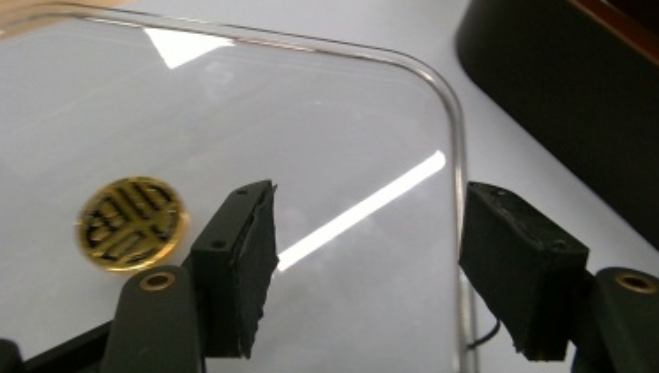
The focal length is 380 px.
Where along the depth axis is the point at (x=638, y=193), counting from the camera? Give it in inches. 6.5 inches.
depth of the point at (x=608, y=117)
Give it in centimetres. 15.9 centimetres.
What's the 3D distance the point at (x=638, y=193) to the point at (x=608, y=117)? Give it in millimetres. 37 millimetres.
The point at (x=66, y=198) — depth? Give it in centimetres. 16.4 centimetres.
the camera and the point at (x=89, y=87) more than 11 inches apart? No.
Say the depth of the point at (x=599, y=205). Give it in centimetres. 18.2 centimetres.
